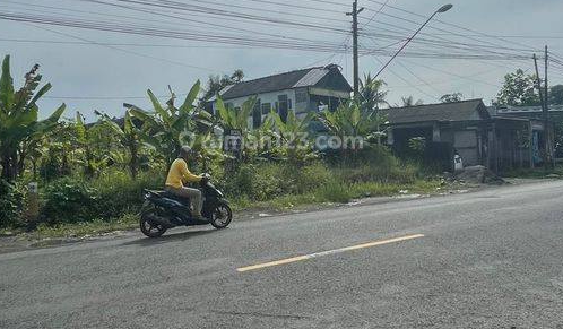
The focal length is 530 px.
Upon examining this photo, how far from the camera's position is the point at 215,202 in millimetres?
10893

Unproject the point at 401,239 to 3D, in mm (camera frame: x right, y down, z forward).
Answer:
(1867, 1154, 8397)

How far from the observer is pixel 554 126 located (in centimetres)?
4465

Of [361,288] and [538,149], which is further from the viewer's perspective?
[538,149]

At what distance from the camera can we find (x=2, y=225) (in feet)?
40.2

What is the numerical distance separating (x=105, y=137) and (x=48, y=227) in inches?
204

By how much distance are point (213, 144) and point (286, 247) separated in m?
9.62

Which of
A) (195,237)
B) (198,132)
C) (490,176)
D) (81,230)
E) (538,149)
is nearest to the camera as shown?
(195,237)

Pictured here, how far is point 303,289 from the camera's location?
5.63m

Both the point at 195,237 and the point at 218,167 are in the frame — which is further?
the point at 218,167

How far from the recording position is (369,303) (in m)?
5.17

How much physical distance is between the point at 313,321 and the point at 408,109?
34797 mm

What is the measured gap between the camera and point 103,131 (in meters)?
16.7

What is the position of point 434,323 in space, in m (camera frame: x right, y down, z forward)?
(1.30, 1.35, 4.63)

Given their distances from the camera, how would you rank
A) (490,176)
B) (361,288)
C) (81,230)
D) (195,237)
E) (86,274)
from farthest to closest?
(490,176)
(81,230)
(195,237)
(86,274)
(361,288)

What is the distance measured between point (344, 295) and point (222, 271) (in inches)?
70.0

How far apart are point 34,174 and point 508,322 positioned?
14.9 m

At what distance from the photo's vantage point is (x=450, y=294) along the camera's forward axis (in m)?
5.45

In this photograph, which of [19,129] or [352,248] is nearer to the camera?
[352,248]

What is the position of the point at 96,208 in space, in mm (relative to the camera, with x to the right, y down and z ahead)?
(-4665, 1108, 13433)

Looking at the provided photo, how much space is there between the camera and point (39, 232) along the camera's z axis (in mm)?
11816

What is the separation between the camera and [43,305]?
5400mm

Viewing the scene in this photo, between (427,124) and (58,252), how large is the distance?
26113 millimetres
